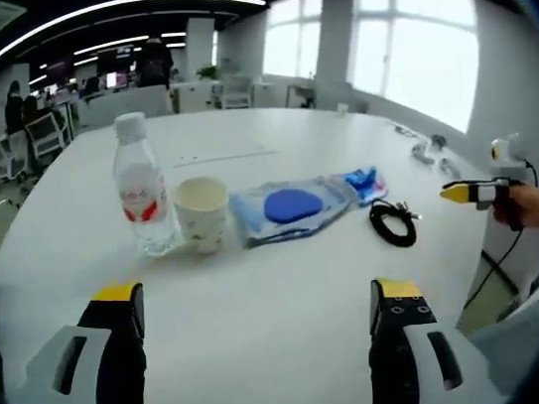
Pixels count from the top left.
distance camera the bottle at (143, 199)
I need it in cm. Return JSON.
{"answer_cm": 20.0}
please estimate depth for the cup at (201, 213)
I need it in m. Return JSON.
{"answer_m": 0.217}
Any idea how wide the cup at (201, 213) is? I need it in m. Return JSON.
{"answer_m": 0.055}
